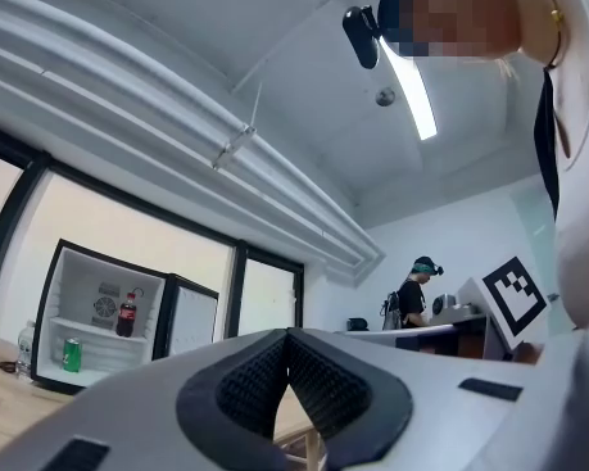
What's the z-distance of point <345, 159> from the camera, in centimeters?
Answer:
roughly 263.8 cm
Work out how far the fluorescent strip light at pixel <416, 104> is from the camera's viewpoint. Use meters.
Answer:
roughly 1.414 m
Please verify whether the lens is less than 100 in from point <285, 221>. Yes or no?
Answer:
yes
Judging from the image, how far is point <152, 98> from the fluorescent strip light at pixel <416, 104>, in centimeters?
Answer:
roughly 204.8 cm
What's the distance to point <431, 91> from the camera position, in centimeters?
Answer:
roughly 163.3 cm
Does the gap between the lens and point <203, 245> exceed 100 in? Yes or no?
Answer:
no
